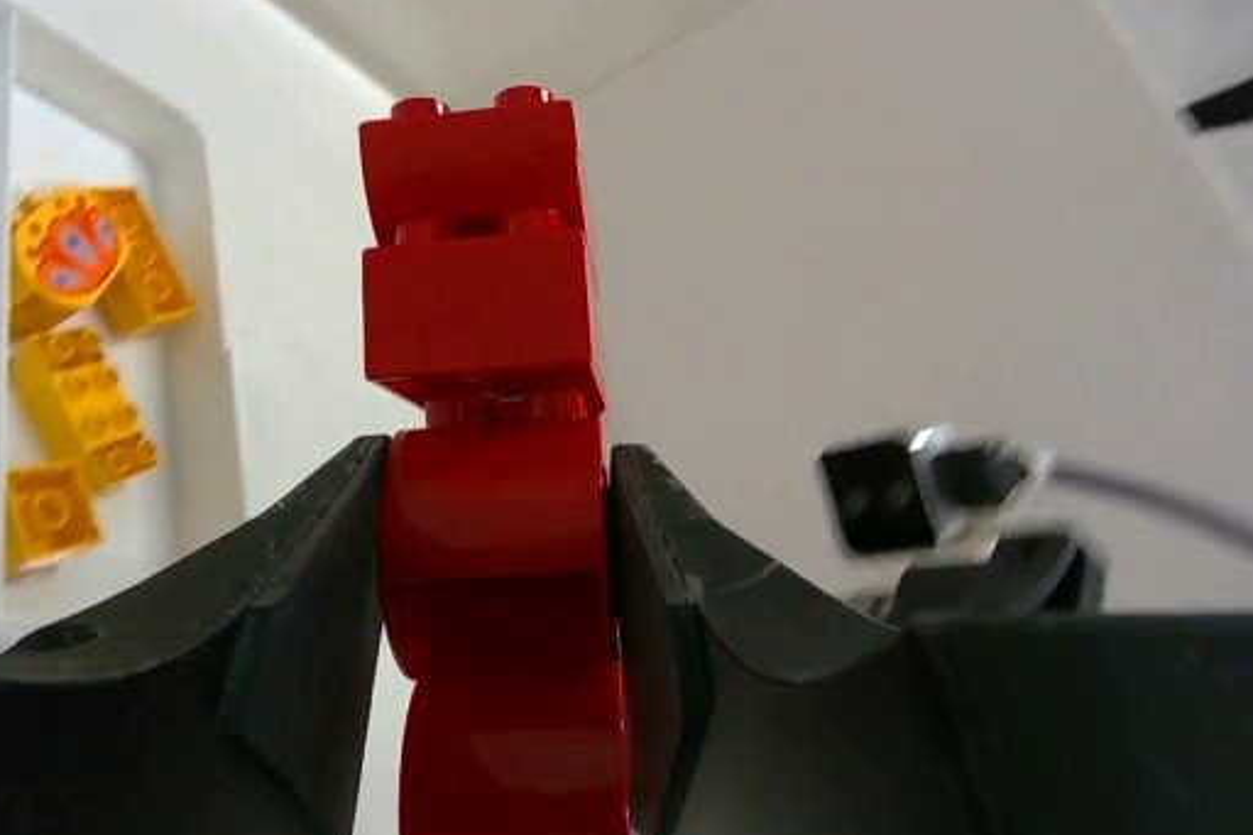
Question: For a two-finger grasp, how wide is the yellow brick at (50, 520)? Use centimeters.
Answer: 2.9

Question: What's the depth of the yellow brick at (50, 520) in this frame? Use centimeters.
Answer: 32.5

